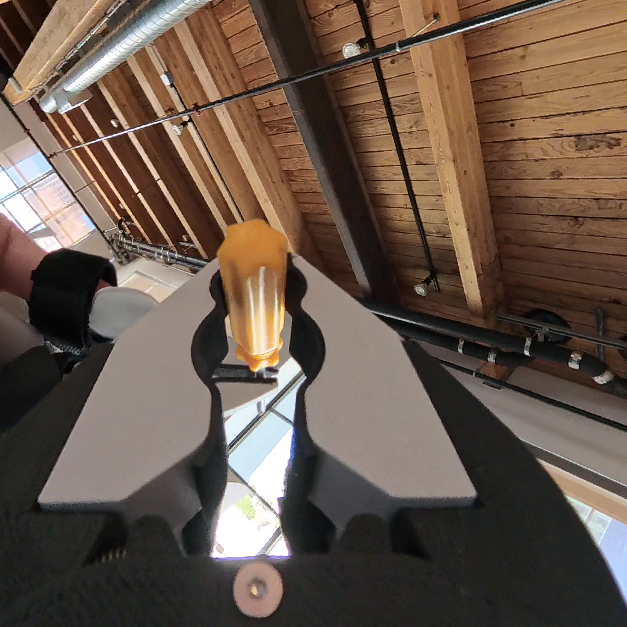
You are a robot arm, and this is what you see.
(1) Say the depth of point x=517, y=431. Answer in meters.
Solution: 3.586 m.
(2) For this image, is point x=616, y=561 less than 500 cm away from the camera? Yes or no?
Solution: Yes.
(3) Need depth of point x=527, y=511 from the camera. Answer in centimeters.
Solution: 6.8 cm.
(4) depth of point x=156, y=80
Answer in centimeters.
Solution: 434.8 cm.
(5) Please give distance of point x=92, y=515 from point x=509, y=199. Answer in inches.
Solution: 129.0 in.
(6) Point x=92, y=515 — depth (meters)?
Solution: 0.060 m.
